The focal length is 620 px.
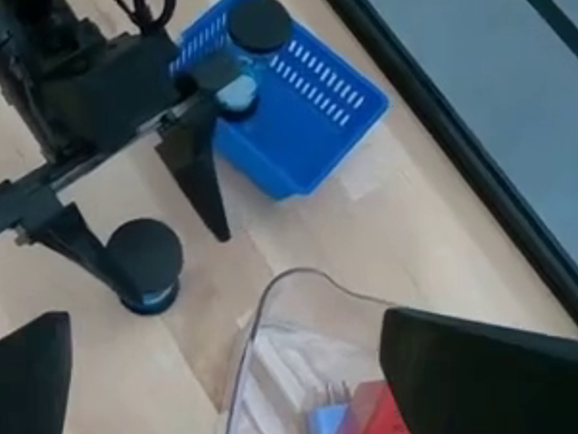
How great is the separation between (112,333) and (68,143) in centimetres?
17.4

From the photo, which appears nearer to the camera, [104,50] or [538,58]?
[104,50]

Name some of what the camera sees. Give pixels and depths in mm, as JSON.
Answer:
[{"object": "black spool", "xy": [258, 24], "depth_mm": 437}, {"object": "blue basket", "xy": [304, 83], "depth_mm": 537}]

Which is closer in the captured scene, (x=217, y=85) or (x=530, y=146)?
(x=217, y=85)

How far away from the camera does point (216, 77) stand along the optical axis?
0.354 meters

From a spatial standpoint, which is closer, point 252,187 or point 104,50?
point 104,50

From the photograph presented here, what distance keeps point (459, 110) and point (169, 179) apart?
4.376ft

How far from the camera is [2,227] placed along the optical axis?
0.934 feet

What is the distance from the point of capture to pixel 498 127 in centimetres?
171.0

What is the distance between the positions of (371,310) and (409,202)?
102 millimetres

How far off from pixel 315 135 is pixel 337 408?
0.224m

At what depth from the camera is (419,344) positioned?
0.098 meters

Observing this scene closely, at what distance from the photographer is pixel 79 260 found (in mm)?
326

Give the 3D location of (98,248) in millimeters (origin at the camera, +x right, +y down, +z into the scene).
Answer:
(-103, 17, 327)

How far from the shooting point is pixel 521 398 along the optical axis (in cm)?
7.6

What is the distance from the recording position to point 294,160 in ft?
1.725

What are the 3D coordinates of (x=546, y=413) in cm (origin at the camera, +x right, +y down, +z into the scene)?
(2.7, 2.1, 7.3)

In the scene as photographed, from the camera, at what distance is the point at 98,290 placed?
44.1 cm
